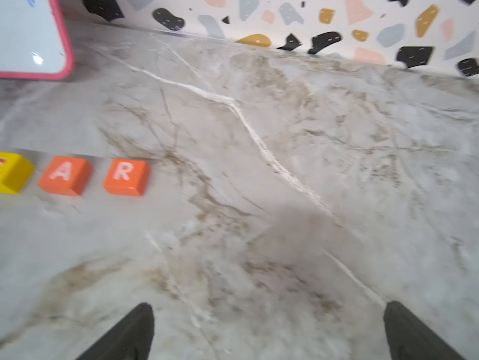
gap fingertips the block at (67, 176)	221 mm
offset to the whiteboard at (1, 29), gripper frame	269 mm left; 108 mm up; 208 mm forward
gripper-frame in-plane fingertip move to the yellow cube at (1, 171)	230 mm left; 4 mm up
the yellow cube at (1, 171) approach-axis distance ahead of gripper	119 mm
